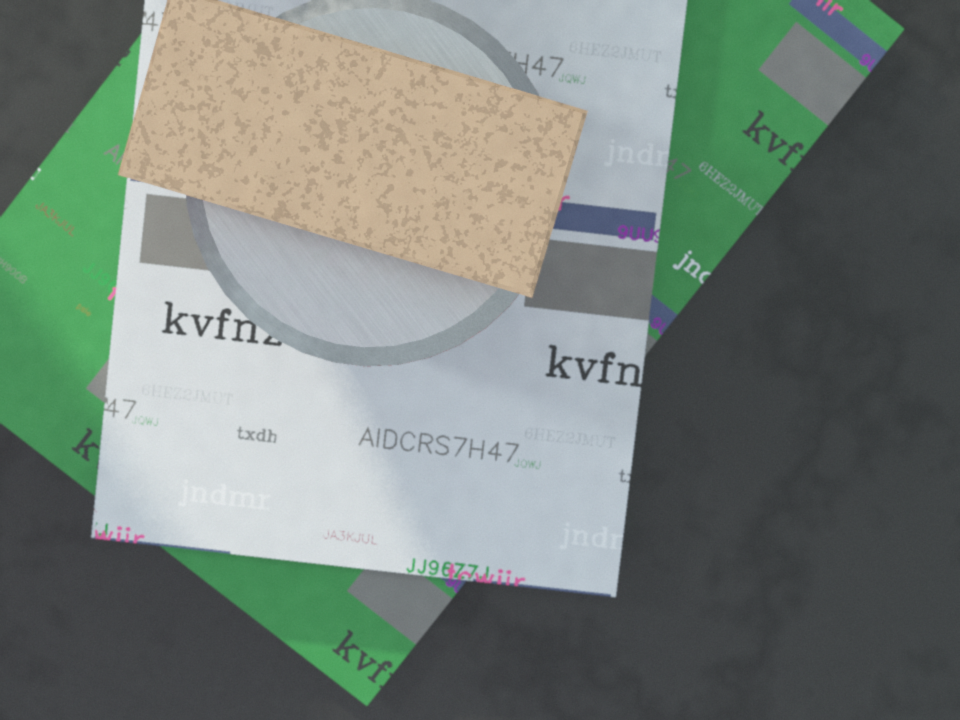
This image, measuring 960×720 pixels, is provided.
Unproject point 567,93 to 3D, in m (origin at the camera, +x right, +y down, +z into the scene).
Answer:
(0.023, -0.070, 0.427)

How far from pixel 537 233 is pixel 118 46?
206 millimetres

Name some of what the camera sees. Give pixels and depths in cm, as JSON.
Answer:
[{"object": "box", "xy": [352, 142], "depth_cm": 28.7}]

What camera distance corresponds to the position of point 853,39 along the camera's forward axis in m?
0.439

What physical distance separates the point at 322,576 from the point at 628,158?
14.1cm

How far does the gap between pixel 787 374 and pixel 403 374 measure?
108mm

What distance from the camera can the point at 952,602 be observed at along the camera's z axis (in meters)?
0.458

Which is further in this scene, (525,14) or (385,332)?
(525,14)

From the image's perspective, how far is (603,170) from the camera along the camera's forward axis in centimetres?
42.8

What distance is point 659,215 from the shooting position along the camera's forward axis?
16.88 inches

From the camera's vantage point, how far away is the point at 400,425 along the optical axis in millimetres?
432

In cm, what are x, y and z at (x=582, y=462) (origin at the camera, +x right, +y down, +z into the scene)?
(2.7, 2.7, 43.3)

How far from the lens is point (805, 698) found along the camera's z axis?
0.460 metres

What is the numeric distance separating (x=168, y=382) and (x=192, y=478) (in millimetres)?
26

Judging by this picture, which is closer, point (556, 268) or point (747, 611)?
point (556, 268)

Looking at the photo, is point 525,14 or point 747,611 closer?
point 525,14

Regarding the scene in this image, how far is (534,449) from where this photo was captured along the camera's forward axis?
432 millimetres

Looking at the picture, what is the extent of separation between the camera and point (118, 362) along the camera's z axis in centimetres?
43.1
